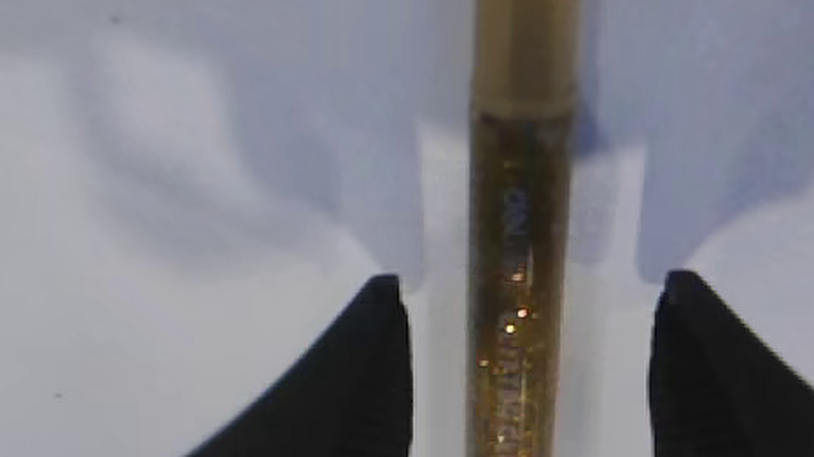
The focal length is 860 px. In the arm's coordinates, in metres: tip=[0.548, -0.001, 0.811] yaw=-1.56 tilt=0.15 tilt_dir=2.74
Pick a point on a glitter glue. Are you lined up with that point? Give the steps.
Glitter glue: at (519, 258)
Where the gripper would land: (528, 285)
Gap right in the picture: about -0.001 m
Gap up in the picture: about 0.004 m
Picture right, in the arm's axes = (cos(yaw), sin(yaw)) = (cos(-1.56), sin(-1.56)) = (0.011, -1.000)
Picture up, in the arm's axes = (-sin(yaw), cos(yaw)) = (1.000, 0.011)
Move = gap right * picture right + gap up * picture up = -0.001 * (0.011, -1.000) + 0.004 * (1.000, 0.011) = (0.004, 0.001) m
New position = tip + move = (0.548, -0.001) + (0.004, 0.001) = (0.552, 0.000) m
Distance to move = sqrt(0.004^2 + 0.001^2) = 0.004 m
Lined up (within 0.02 m)? 0.004 < 0.02, so yes
